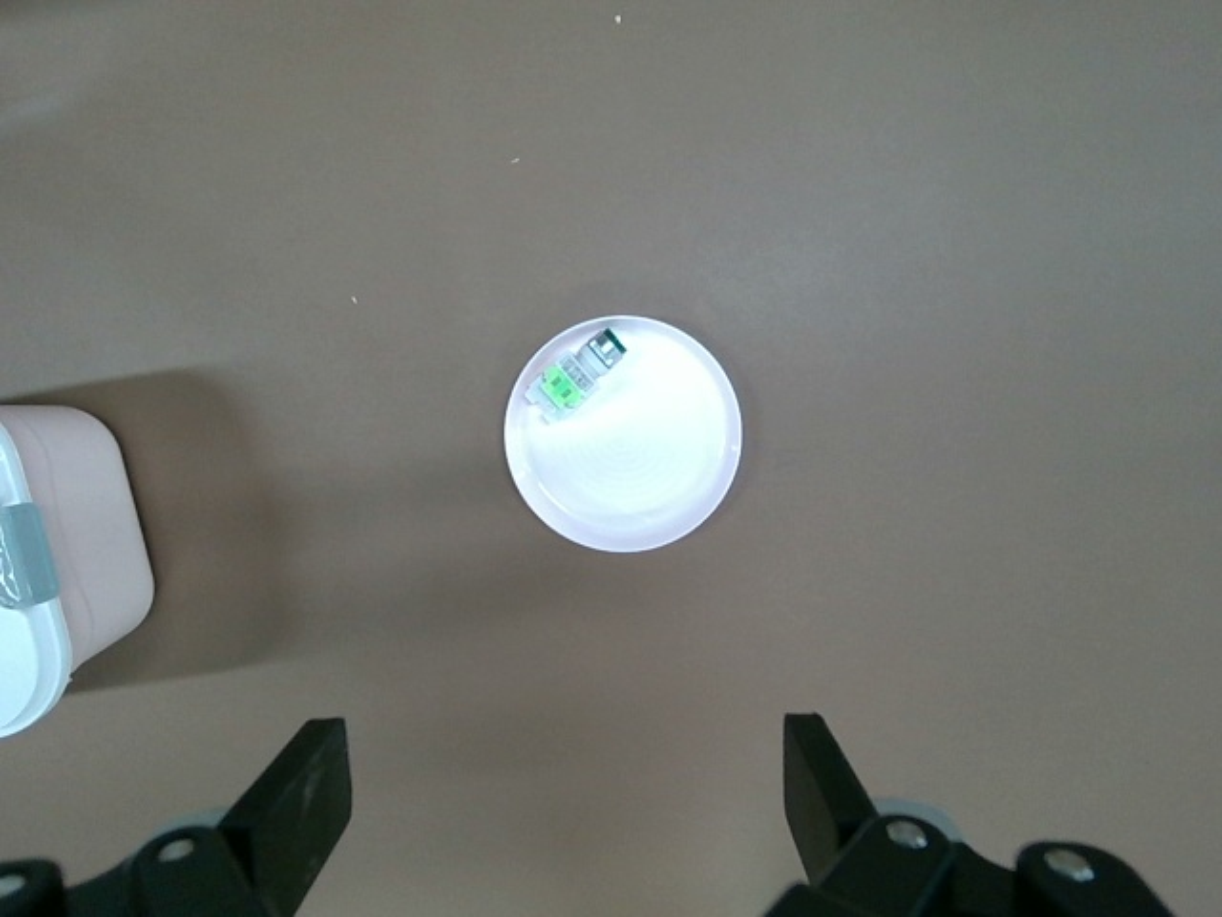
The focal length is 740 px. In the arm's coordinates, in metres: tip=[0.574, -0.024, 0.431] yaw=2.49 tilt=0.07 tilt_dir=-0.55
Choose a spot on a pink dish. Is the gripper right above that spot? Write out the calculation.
Pink dish: pixel (650, 488)
Going straight down, the gripper lands at: (633, 470)
Gap right in the image ≈ 0.014 m
Gap up in the image ≈ -0.015 m
Image right, in the arm's axes = (cos(yaw), sin(yaw)) = (cos(2.49), sin(2.49)) = (-0.795, 0.606)
Image up, in the arm's axes = (-sin(yaw), cos(yaw)) = (-0.606, -0.795)
Move = gap right × image right + gap up × image up = 0.014 × (-0.795, 0.606) + (-0.015) × (-0.606, -0.795) = (-0.002, 0.020) m
New position = tip + move = (0.574, -0.024) + (-0.002, 0.020) = (0.572, -0.004) m
Length of the move = √((-0.002)² + 0.020²) = 0.02010 m
Lined up (within 0.02 m)? 0.02010 ≥ 0.02, so no
